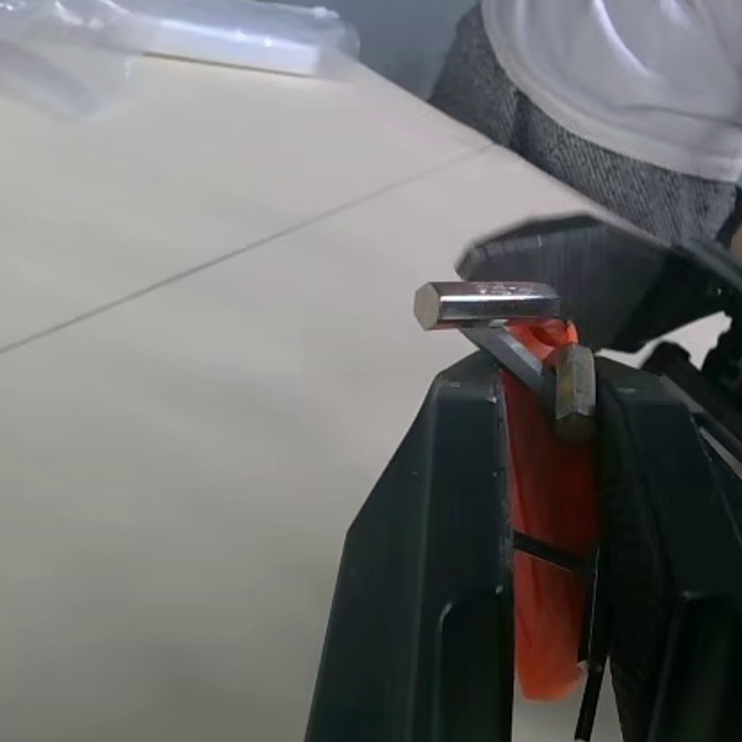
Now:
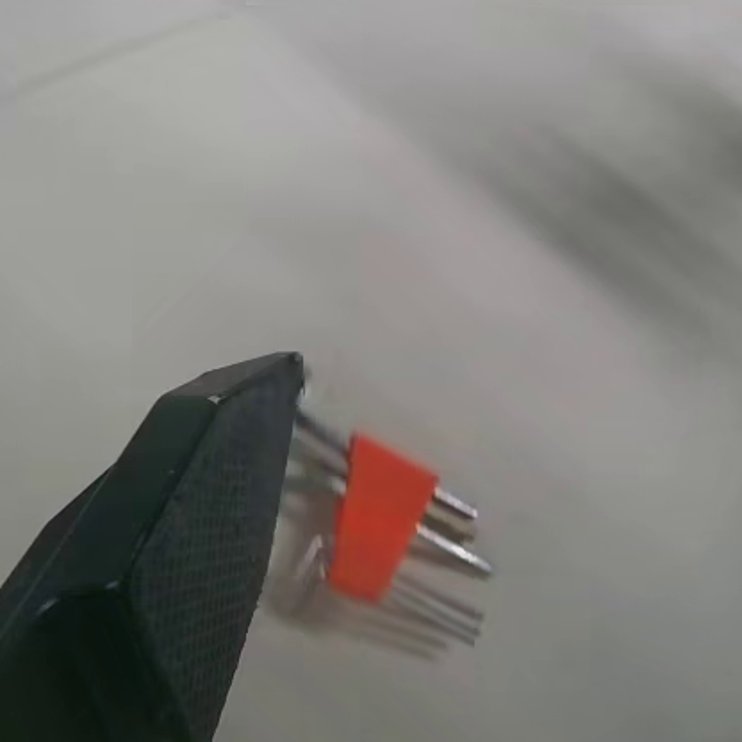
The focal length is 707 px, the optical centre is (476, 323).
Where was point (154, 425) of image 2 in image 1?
on the gripper
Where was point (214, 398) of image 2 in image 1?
on the gripper
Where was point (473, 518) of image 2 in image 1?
out of view
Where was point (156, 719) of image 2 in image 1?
on the gripper
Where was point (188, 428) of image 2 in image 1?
on the gripper
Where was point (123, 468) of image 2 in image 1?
on the gripper
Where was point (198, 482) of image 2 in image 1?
on the gripper
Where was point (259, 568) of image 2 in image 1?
on the gripper
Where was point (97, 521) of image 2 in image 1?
on the gripper
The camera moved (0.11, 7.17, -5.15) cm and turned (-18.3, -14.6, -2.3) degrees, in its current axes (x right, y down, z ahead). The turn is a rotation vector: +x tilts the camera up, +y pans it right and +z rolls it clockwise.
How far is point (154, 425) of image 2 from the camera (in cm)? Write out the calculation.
Match in image 1: it moves with the camera, so can't triangulate
Estimated depth ≈ 7.2 cm
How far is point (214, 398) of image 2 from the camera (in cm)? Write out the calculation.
Match in image 1: it moves with the camera, so can't triangulate
Estimated depth ≈ 7.5 cm
